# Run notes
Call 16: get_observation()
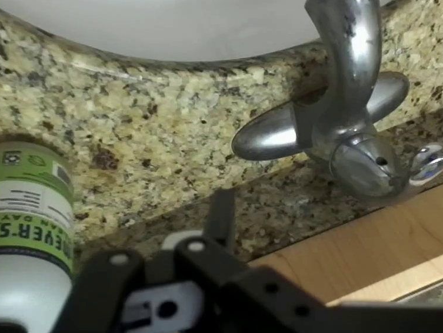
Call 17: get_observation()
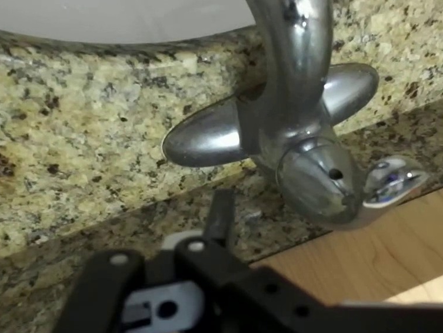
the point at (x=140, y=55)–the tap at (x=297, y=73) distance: 10.6 centimeters.
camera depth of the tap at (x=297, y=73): 20.1 centimeters.
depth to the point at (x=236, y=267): 10.5 centimeters.
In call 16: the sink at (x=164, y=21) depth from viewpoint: 30.3 centimeters.
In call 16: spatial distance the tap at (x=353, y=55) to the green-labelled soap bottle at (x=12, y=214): 21.3 centimeters.
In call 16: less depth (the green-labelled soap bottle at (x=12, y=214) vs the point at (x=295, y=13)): The green-labelled soap bottle at (x=12, y=214).
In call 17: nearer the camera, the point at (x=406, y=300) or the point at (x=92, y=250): The point at (x=406, y=300).
